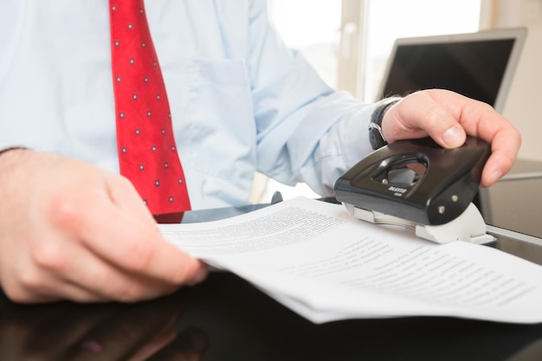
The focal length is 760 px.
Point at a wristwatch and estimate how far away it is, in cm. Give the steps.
Position in the image: (377, 124)
Endpoints: (372, 148), (388, 99)
Span in pixels = √((388 − 372)² + (148 − 99)²) = 52 px
Actual span ≈ 5.1 cm
Depth = focal length × actual span ÷ span in pixels = 760 × 5.1 ÷ 52 = 74.5 cm
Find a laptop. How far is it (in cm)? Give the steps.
Position in the image: (456, 64)
Endpoints: (385, 71), (519, 59)
Span in pixels = √((519 − 385)² + (71 − 59)²) = 135 px
Actual span ≈ 19.4 cm
Depth = focal length × actual span ÷ span in pixels = 760 × 19.4 ÷ 135 = 109.2 cm
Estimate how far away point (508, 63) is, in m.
1.050
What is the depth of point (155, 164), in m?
0.786
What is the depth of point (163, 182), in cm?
79.6
